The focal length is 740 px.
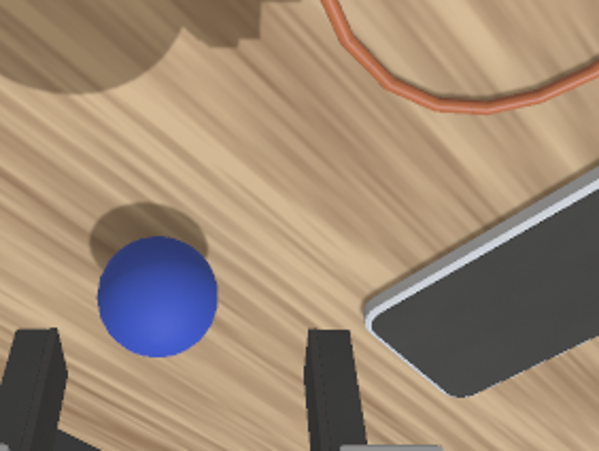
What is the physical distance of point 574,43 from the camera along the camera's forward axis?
21.6 cm

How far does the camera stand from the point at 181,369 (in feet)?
0.970

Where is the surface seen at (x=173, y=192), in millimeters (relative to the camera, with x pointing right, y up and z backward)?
(-41, 11, -237)

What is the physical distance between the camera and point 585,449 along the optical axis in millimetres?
358

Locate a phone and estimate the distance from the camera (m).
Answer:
[593,249], 0.259 m

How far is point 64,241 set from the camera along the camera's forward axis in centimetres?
24.6

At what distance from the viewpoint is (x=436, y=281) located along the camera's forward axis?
263mm

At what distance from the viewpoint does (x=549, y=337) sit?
0.943 ft

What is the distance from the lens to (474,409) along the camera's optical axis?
32.9cm

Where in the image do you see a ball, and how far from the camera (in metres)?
[158, 296], 0.220 metres

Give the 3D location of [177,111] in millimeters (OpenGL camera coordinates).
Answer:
(-37, 34, -218)

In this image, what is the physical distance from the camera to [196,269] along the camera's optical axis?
0.229 m
